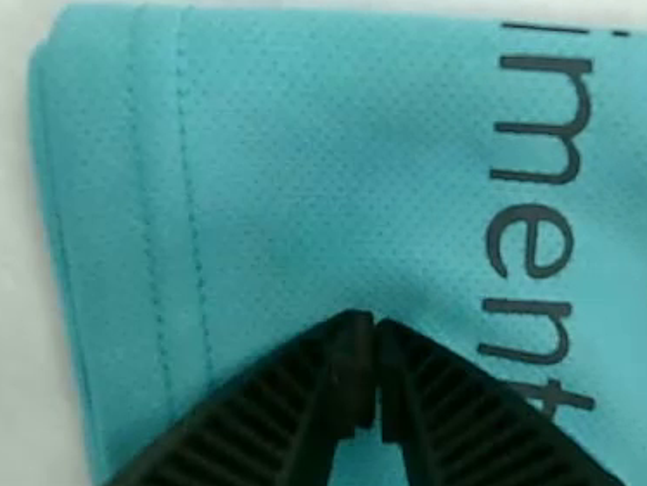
Which one is deeper in the image, point <282, 481> or point <85, 68>? Tell me briefly.
Answer: Point <85, 68> is the more distant one.
Is point <583, 80> more distant from the camera than 8 inches?
Answer: no
In this photo, does point <0, 445> lie less than 10 inches from the point the shot was taken from?
Answer: yes
Roughly how far is point <583, 80> from point <0, 445> in the actual scene? Tell me briefly.
Answer: Close to 4.5 inches.
Point <82, 90> to point <282, 481>, how far? Tell me briefly.
Answer: Estimated: 2.5 inches.
i need the depth for point <495, 16>
Tell me briefly.
Answer: About 4.7 inches from the camera.
Judge whether point <244, 102> lies more than 2.3 inches away from the camera.
Answer: yes
Does point <82, 90> lie beyond 6.9 inches of the camera?
Answer: no
